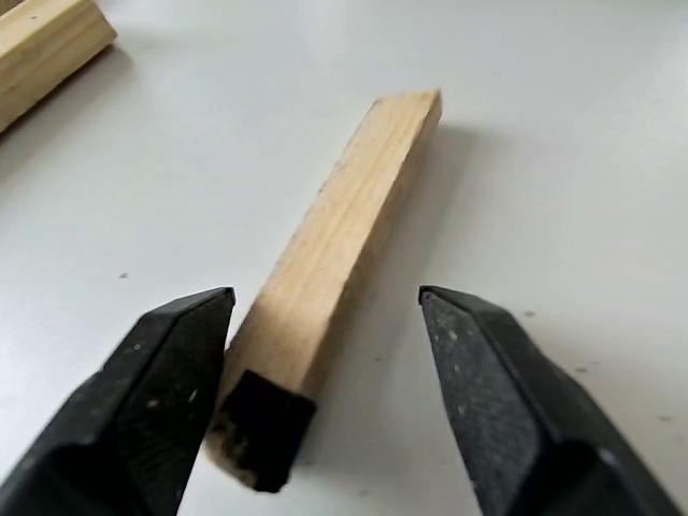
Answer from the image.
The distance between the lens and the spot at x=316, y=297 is 9.4cm.
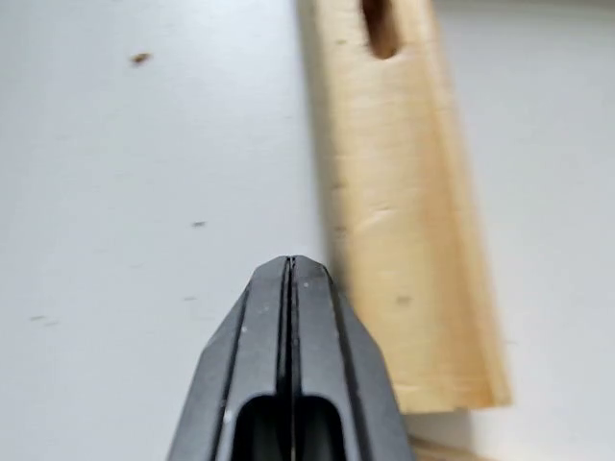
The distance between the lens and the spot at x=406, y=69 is 9.5cm.
